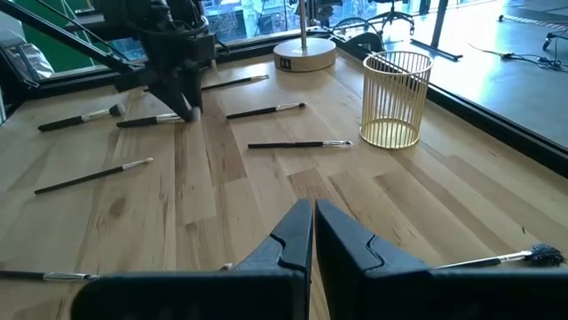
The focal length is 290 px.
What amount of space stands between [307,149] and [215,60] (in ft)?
1.40

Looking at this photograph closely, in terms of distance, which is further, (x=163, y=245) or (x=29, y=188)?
(x=29, y=188)

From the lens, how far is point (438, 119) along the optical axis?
0.42m

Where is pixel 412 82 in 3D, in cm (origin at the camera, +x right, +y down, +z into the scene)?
(14.2, -9.1, 32.7)

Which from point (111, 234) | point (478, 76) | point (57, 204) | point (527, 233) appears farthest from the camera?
point (478, 76)

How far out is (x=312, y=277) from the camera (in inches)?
9.46

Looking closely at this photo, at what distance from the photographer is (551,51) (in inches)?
104.01

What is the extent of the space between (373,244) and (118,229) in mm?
308

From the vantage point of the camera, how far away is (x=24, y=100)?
0.60m

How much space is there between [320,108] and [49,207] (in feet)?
1.27

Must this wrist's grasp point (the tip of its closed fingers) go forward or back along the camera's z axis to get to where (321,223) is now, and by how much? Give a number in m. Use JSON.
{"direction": "back", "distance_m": 0.019}

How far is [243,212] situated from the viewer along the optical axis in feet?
1.00

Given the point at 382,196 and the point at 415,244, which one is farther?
the point at 382,196

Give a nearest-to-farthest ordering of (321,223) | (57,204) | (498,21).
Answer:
(321,223) → (57,204) → (498,21)

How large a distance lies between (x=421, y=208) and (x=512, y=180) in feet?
0.37

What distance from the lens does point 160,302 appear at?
3.5 cm

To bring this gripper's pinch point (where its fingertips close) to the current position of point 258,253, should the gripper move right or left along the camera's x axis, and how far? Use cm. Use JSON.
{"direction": "left", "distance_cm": 1.7}

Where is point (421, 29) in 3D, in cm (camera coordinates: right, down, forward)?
(162.1, -160.9, 348.7)

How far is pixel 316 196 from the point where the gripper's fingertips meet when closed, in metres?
0.21

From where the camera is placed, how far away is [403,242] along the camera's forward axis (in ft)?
0.85

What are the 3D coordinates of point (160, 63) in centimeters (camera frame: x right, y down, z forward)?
(-18.0, -13.9, 40.4)

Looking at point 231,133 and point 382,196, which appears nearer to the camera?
point 382,196

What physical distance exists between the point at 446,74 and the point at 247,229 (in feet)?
9.15

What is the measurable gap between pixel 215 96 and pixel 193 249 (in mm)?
345

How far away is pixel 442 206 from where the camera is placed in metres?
0.29

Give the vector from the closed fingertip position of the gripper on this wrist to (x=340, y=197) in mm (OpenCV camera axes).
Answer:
(46, 20, 201)

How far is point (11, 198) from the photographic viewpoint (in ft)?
1.18
